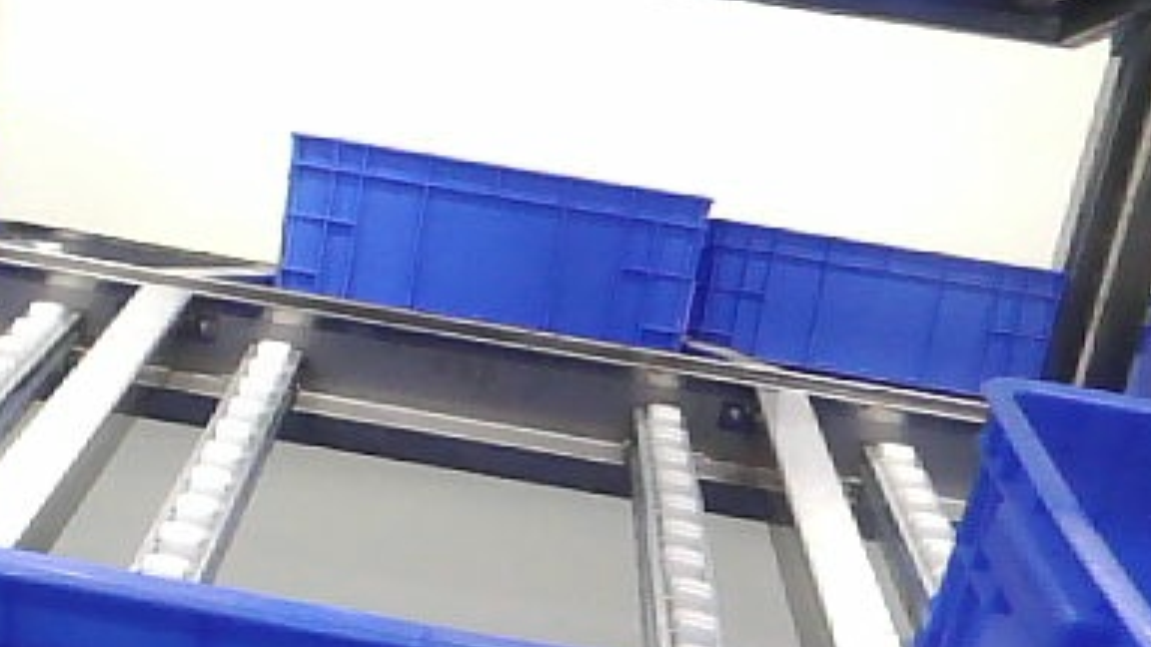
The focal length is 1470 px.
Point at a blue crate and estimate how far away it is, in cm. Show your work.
Pixel: (409, 229)
Opposite edges: (286, 210), (695, 276)
Size in pixels = sqrt((695 - 286)**2 + (276 - 210)**2) = 414 px
Physical size ~ 42.9 cm
Depth = focal length * physical size / size in pixels = 1470 * 42.9 / 414 = 152.3 cm
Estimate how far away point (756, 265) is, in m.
1.88
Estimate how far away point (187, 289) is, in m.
1.17
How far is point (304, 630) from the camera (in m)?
0.47
